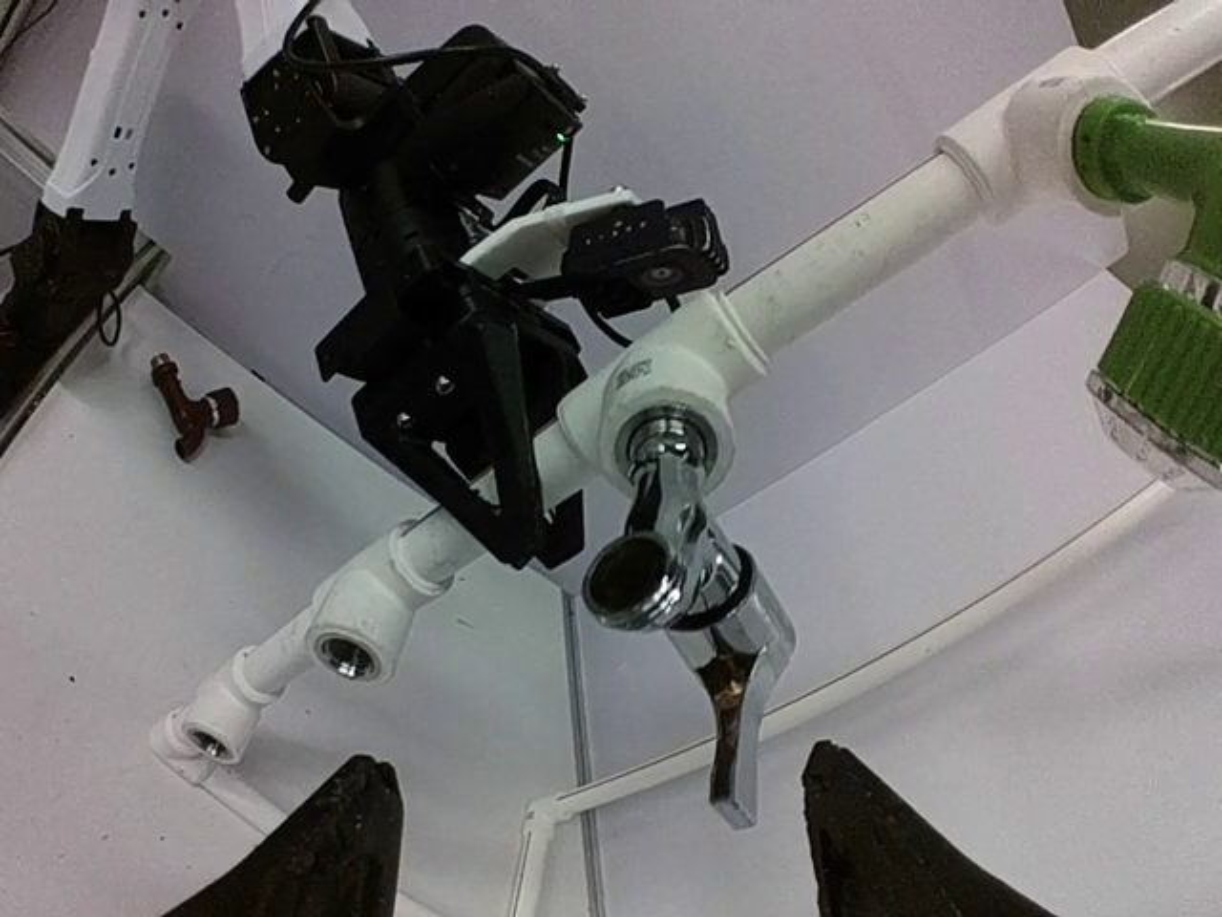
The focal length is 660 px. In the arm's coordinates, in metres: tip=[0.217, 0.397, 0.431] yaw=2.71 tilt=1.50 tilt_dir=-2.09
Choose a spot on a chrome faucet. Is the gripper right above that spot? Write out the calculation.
Chrome faucet: pixel (673, 575)
Going straight down, the gripper lands at: (51, 911)
Error right in the image ≈ -0.003 m
Error up in the image ≈ 0.035 m
Image right, in the arm's axes = (cos(yaw), sin(yaw)) = (cos(2.71), sin(2.71)) = (-0.908, 0.418)
Image up, in the arm's axes = (-sin(yaw), cos(yaw)) = (-0.418, -0.908)
Move = error right * image right + error up * image up = -0.003 * (-0.908, 0.418) + 0.035 * (-0.418, -0.908) = (-0.012, -0.033) m
New position = tip + move = (0.217, 0.397) + (-0.012, -0.033) = (0.205, 0.364) m
Distance to move = sqrt((-0.012)^2 + (-0.033)^2) = 0.035 m
Lined up (within 0.02 m)? 0.035 >= 0.02, so no
